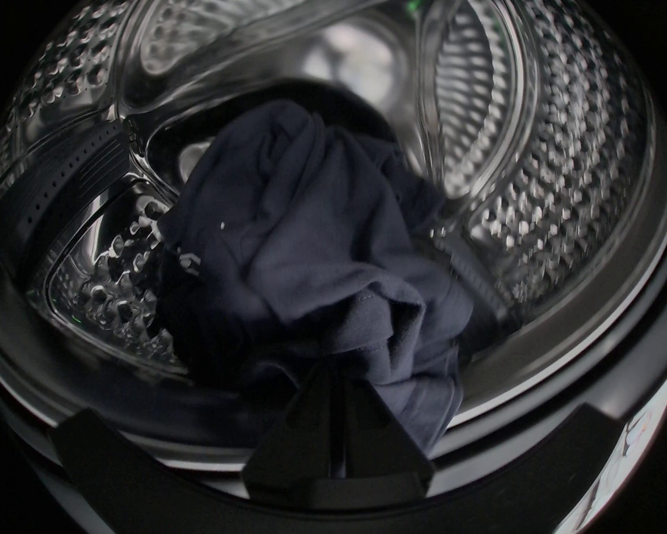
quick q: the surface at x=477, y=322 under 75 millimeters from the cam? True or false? false
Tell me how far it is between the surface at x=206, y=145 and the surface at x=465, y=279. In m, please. ~0.316 meters
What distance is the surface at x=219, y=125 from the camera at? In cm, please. 12.5 centimeters.
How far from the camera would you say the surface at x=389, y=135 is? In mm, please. Around 140 millimeters.
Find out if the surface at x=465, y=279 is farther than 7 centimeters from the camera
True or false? true
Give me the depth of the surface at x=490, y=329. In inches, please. 5.8 inches from the camera.
